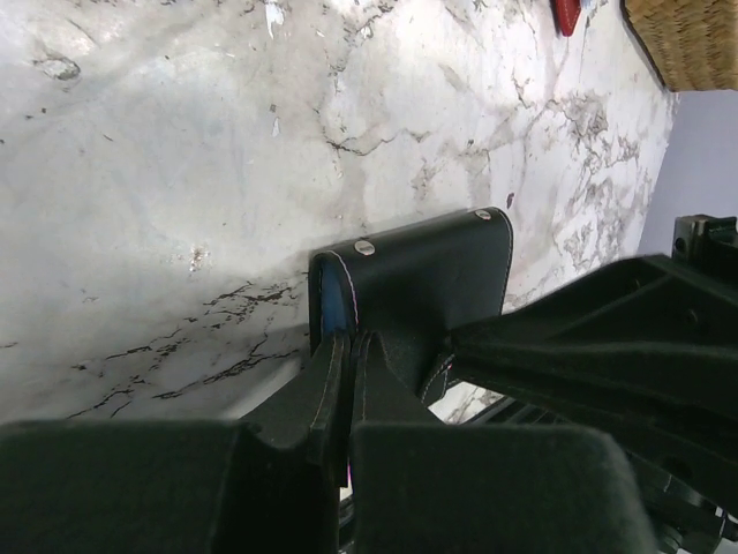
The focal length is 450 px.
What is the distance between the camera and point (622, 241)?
515 mm

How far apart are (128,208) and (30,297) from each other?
0.085 ft

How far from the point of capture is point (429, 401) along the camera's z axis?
0.609 feet

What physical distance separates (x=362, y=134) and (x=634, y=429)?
0.127 m

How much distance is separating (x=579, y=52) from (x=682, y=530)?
33.8 centimetres

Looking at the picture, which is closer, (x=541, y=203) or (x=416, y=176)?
(x=416, y=176)

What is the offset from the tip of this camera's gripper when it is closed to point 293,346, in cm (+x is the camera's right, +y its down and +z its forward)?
(-2.0, 0.2, 0.1)

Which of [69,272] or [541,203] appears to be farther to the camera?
[541,203]

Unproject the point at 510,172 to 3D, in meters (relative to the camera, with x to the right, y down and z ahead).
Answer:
(0.073, -0.059, 0.241)

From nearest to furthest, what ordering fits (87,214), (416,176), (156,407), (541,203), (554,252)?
1. (87,214)
2. (156,407)
3. (416,176)
4. (541,203)
5. (554,252)

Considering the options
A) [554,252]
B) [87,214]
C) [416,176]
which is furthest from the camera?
[554,252]

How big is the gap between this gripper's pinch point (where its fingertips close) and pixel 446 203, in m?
0.083

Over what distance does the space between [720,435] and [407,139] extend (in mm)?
135

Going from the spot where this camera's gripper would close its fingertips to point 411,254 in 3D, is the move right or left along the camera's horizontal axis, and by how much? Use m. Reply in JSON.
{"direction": "right", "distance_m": 0.020}

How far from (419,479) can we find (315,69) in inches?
4.81

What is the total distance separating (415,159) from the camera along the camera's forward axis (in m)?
0.174

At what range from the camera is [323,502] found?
0.068m

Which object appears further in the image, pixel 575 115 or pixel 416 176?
pixel 575 115

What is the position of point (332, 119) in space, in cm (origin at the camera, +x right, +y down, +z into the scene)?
(-1.2, -4.9, 13.7)

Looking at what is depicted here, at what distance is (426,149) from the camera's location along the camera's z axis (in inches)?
6.98

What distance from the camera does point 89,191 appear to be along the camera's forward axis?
0.302 feet

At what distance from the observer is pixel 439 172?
0.620ft

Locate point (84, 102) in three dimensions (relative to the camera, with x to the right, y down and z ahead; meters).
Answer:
(-0.056, -0.035, 0.087)

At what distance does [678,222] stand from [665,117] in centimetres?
45.3

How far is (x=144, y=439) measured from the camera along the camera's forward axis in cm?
3.3

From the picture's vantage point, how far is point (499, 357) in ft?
0.540

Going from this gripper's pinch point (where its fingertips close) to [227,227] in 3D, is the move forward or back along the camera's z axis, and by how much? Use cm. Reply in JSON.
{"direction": "back", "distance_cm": 3.0}
